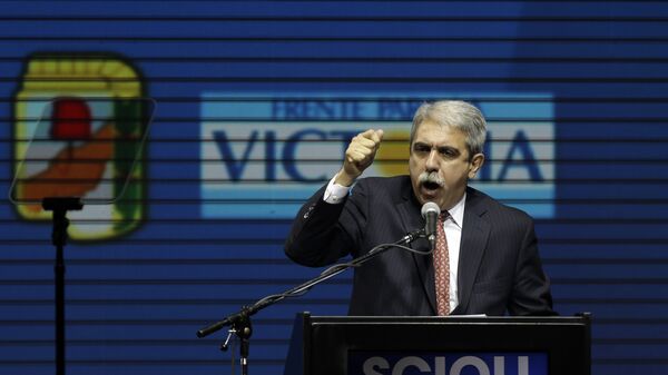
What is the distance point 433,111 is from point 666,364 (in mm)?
8420

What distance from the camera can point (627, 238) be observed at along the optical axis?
18.5 m

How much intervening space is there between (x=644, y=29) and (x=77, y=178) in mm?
4133

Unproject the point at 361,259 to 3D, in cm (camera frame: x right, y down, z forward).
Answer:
(9, 24, 887)

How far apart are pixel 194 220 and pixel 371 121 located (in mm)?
1409

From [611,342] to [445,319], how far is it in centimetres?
1025

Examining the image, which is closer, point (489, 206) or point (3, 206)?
point (489, 206)

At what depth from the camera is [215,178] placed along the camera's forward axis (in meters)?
18.2

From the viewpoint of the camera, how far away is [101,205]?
1739 cm

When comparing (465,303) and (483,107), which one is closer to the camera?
(465,303)

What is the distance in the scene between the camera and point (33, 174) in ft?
56.1

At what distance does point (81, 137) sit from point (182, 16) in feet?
3.63

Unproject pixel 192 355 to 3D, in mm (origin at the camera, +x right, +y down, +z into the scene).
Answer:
(-981, 1161, 18172)

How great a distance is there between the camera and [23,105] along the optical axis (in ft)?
60.1

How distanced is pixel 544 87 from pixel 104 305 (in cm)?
344

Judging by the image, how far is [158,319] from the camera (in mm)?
18250

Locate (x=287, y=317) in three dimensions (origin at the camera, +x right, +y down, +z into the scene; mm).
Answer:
(-321, 904, 18250)

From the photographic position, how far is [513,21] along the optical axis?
18562 millimetres

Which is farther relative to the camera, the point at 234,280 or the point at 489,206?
the point at 234,280

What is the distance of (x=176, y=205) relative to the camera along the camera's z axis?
18.3 meters

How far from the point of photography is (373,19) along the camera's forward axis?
60.5 feet
